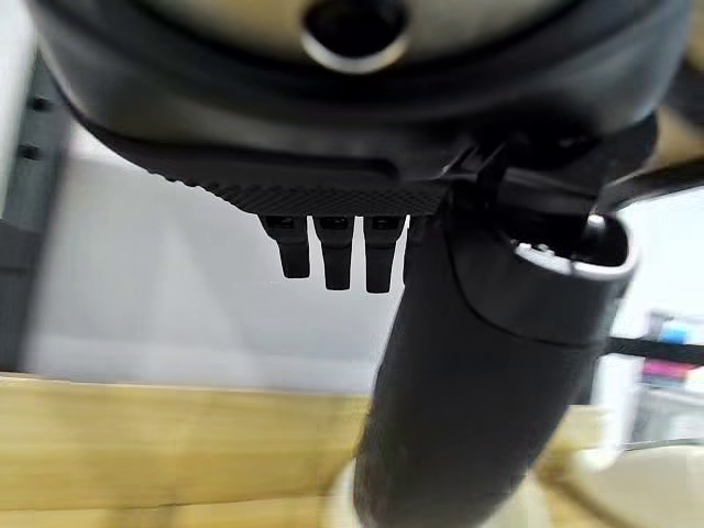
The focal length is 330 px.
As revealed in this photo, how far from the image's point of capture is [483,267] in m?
0.061

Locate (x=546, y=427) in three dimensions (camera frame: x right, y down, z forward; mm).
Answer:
(38, 32, 72)

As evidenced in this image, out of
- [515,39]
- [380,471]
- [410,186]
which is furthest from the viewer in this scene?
[380,471]

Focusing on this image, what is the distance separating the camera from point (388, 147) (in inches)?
2.23

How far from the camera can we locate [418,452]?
0.265 ft

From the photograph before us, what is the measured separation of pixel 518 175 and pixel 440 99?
0.018m

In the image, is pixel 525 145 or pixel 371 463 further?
pixel 371 463

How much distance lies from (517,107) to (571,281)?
3.0 centimetres

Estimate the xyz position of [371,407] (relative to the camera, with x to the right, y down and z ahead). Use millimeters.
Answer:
(1, 36, 91)

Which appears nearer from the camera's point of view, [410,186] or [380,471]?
[410,186]

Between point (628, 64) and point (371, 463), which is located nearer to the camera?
point (628, 64)

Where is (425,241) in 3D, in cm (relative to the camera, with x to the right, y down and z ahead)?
(1.2, -0.7, 6.9)

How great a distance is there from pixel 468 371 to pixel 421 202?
37 millimetres

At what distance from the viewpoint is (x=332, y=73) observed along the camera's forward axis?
4.9 cm

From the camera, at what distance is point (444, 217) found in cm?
6.4

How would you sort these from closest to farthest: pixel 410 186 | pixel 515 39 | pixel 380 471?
1. pixel 515 39
2. pixel 410 186
3. pixel 380 471

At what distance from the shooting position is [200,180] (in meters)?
0.065

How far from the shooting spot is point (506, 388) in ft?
0.224

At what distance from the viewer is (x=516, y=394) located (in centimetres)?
6.8

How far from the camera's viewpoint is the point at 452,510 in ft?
0.285

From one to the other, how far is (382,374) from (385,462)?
0.079 feet

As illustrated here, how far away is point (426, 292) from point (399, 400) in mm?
28
